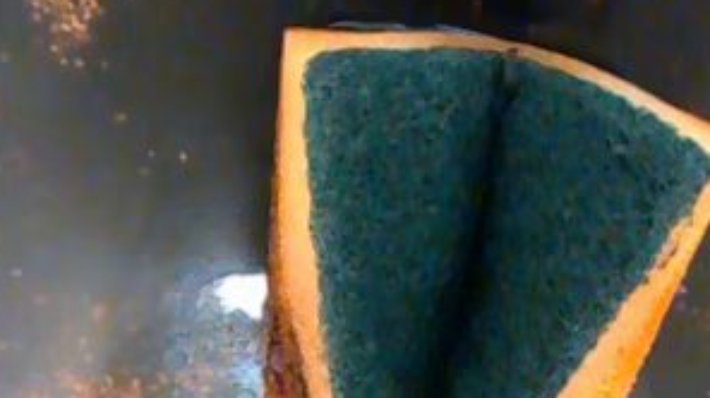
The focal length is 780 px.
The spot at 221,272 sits 12 cm from the camera.
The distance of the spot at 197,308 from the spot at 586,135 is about 7 cm.
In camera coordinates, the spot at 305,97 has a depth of 9 cm.
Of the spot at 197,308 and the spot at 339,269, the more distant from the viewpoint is the spot at 197,308.
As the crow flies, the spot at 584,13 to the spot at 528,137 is 3 cm.
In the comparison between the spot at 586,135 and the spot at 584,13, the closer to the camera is the spot at 586,135.
